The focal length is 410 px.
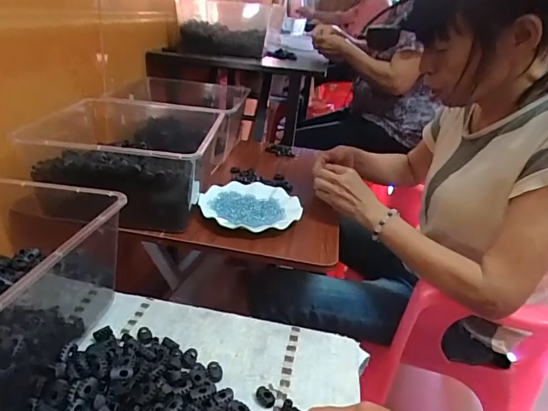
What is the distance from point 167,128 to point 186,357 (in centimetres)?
67.0

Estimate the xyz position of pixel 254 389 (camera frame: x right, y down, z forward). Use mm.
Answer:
(-22, 200, 450)

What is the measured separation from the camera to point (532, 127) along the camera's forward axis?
62.0 centimetres

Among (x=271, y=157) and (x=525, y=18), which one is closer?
(x=525, y=18)

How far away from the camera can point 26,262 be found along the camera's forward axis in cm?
48.6

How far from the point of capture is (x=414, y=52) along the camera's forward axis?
3.822 feet

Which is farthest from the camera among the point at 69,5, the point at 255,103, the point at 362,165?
the point at 255,103

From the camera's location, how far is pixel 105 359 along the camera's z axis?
411mm

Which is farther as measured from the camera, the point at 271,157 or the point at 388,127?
the point at 388,127

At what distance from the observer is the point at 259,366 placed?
474 millimetres

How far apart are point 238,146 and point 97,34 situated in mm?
421

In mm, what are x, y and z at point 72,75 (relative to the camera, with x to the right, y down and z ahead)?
(-418, -270, 834)

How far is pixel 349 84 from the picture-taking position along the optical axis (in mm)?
2473

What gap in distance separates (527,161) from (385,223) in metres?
0.218

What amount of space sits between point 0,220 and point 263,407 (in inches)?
22.16

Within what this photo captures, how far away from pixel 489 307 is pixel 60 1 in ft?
3.781

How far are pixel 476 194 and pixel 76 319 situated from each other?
61.1cm

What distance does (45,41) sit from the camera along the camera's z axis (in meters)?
0.767

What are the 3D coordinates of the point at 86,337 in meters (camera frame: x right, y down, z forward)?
(-0.223, 0.156, 0.479)

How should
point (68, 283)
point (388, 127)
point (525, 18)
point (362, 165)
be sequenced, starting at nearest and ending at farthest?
point (68, 283) → point (525, 18) → point (362, 165) → point (388, 127)

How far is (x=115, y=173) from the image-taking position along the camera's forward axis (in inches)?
24.29

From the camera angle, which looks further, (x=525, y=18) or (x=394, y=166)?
(x=394, y=166)

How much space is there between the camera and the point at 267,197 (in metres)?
0.796
